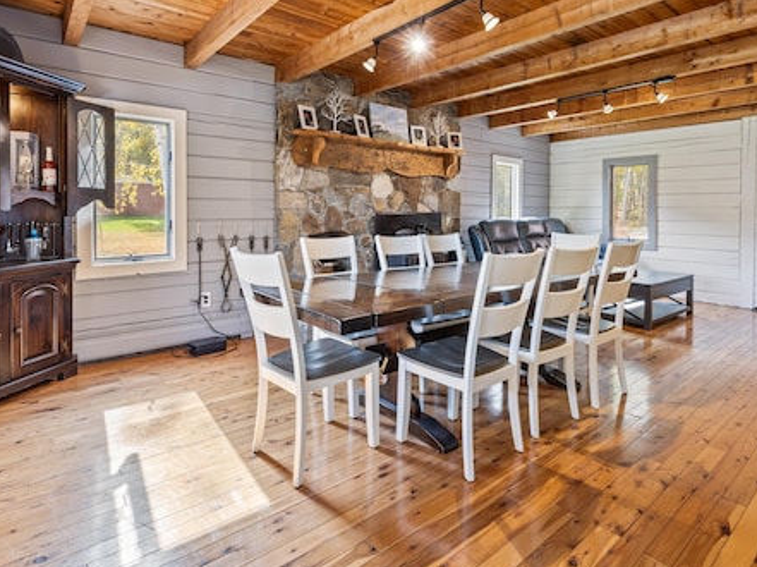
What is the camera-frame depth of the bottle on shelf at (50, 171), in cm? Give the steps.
Opposite edges: (49, 146), (49, 191)
Real size across the line of sight ≈ 30.4 cm
Size in pixels = 191 - 146 = 45 px
Focal length ≈ 510 px
Depth = focal length × real size / size in pixels = 510 × 30.4 / 45 = 344.5 cm
